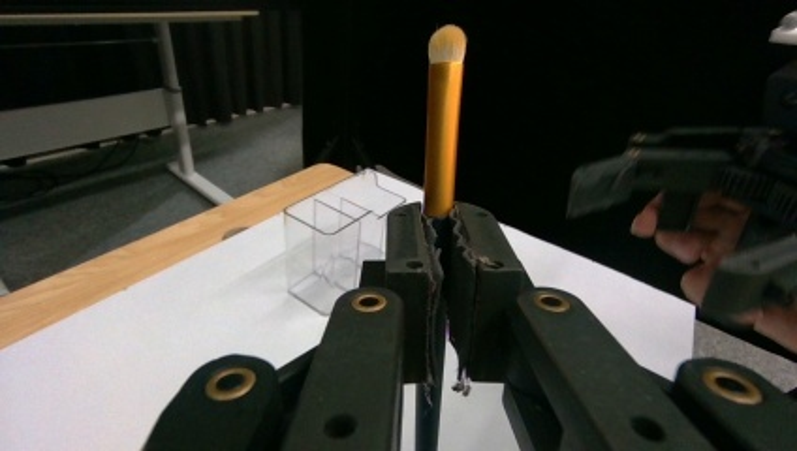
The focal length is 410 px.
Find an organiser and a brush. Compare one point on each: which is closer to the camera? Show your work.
Organiser: at (350, 217), depth ≈ 39.2 cm
Brush: at (446, 42), depth ≈ 8.4 cm
Comparison: 8.4 < 39.2
Answer: brush
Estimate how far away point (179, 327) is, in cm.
37.9
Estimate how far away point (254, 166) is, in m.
2.009
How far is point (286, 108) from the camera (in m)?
2.747
